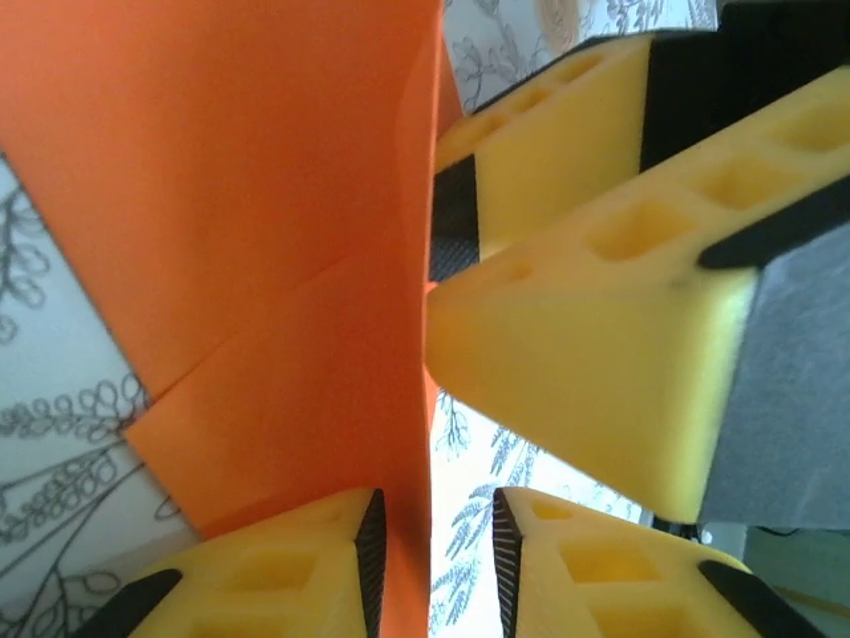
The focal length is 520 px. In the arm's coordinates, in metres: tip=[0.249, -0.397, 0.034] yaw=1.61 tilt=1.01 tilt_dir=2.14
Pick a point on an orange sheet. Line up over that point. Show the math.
Orange sheet: at (219, 156)
Where the gripper would land: (433, 507)
Error right in the image ~ -0.034 m
Error up in the image ~ 0.059 m
Image right, in the arm's axes = (cos(yaw), sin(yaw)) = (cos(1.61), sin(1.61)) = (-0.039, 0.999)
Image up, in the arm's axes = (-sin(yaw), cos(yaw)) = (-0.999, -0.039)
Move = error right * image right + error up * image up = -0.034 * (-0.039, 0.999) + 0.059 * (-0.999, -0.039) = (-0.058, -0.036) m
Target = tip + move = (0.249, -0.397) + (-0.058, -0.036) = (0.191, -0.433) m
Distance to move = sqrt((-0.058)**2 + (-0.036)**2) = 0.068 m
Lined up before the move (within 0.02 m)? 0.068 >= 0.02, so no
